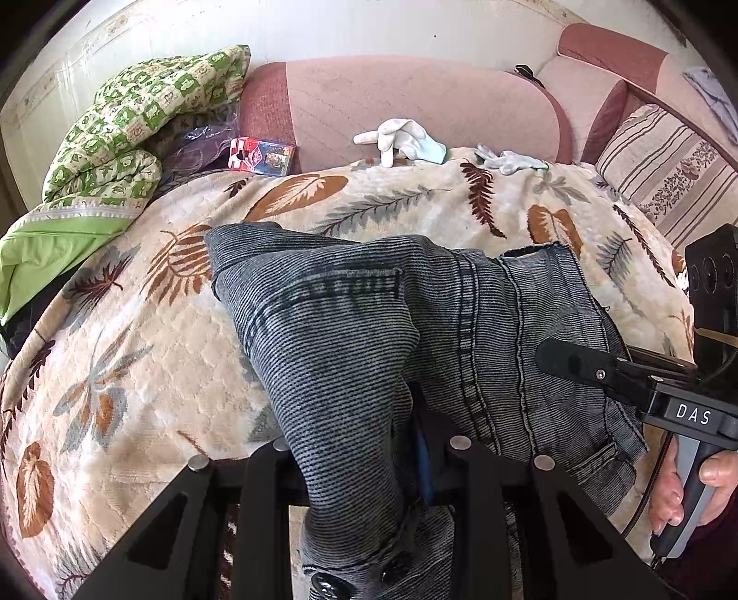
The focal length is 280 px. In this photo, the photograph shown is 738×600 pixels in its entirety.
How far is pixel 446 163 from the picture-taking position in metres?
0.433

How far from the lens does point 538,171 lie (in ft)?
1.481

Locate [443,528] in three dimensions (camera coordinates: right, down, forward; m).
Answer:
(0.030, 0.083, 0.086)

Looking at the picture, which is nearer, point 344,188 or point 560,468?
point 560,468

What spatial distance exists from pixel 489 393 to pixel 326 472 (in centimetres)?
8.9

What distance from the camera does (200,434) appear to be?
166mm

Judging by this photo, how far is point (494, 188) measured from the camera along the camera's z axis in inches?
14.97

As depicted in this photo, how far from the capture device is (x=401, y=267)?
11.3cm

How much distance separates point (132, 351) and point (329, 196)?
1.011 ft

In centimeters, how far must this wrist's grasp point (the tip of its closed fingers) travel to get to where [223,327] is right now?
16.0

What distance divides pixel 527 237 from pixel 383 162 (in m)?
0.271

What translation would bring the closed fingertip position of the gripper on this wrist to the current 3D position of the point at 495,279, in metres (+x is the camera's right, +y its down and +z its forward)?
(0.066, -0.054, 0.004)

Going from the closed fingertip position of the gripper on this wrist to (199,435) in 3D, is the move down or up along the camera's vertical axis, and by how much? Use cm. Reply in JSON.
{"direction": "down", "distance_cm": 5.1}

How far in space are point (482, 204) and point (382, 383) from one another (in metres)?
0.354

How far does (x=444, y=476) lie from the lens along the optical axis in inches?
2.71

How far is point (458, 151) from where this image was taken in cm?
45.8

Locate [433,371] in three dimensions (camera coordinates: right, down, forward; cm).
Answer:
(2.9, 2.3, 12.0)

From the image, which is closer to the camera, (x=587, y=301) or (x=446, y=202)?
(x=587, y=301)

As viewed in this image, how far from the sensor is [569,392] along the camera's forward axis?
0.419 feet

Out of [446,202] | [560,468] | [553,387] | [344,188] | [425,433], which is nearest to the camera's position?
[560,468]

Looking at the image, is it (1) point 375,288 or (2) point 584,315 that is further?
(2) point 584,315

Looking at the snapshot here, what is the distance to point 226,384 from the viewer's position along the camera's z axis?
0.632 feet

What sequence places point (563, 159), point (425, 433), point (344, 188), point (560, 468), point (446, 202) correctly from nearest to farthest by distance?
point (560, 468) → point (425, 433) → point (446, 202) → point (344, 188) → point (563, 159)

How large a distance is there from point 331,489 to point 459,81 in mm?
650

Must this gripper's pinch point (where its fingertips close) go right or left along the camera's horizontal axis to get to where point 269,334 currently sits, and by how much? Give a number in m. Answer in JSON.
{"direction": "left", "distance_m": 0.030}

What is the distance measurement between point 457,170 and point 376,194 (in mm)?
164

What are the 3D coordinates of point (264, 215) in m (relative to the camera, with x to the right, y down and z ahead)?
(-0.135, -0.133, 0.337)
